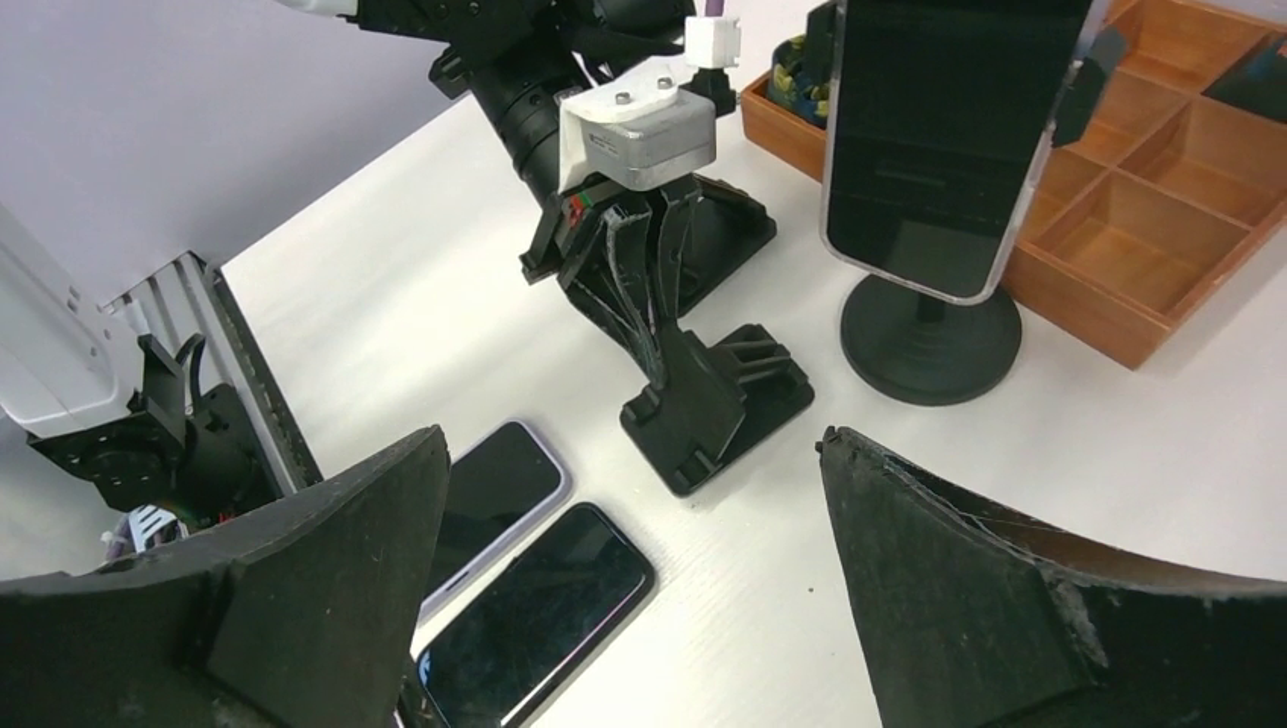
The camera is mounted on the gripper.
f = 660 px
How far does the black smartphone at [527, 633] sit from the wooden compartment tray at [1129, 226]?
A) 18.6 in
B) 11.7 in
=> A) 18.6 in
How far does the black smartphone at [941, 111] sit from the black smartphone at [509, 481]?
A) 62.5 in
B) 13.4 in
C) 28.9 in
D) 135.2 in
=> B) 13.4 in
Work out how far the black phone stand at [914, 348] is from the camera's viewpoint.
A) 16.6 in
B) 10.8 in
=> A) 16.6 in
